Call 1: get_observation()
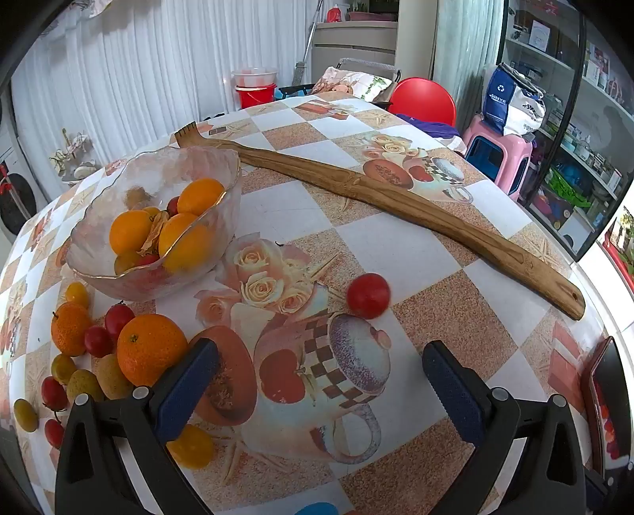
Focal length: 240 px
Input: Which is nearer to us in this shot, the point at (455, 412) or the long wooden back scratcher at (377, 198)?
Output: point at (455, 412)
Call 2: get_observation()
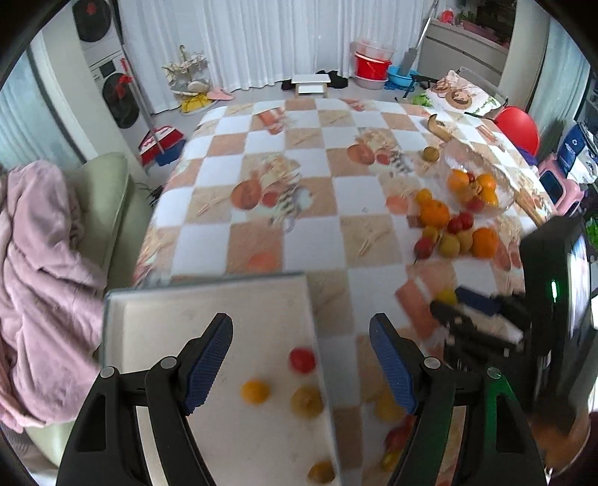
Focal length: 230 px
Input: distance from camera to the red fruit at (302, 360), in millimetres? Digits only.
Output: 168
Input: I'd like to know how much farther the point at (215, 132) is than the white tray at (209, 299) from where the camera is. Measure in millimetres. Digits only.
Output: 146
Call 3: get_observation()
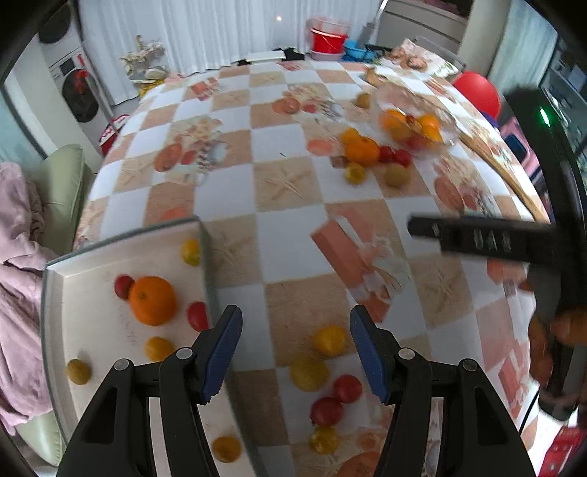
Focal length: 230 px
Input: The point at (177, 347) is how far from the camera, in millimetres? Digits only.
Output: 147
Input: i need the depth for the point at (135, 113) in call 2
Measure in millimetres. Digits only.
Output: 1211
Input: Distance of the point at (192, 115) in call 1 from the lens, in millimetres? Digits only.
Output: 1533
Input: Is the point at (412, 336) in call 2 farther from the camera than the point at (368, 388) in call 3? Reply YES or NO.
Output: YES.
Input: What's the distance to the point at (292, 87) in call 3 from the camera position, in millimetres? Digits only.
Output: 300
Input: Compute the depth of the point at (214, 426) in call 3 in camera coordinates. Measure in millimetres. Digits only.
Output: 124
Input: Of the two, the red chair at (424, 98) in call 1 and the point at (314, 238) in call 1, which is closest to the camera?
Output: point at (314, 238) in call 1
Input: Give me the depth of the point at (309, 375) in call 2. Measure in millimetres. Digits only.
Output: 174
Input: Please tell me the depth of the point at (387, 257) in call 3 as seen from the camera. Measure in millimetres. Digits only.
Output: 184
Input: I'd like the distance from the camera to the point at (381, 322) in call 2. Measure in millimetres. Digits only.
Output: 99
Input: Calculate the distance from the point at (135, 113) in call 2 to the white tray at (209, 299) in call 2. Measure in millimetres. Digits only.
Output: 1966
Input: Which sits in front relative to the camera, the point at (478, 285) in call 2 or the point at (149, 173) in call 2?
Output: point at (478, 285) in call 2
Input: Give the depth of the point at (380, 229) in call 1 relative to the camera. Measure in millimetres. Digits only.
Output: 160
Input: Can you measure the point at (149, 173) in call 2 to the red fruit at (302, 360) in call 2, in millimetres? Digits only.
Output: 1570
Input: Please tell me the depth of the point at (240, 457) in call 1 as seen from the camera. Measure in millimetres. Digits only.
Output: 81
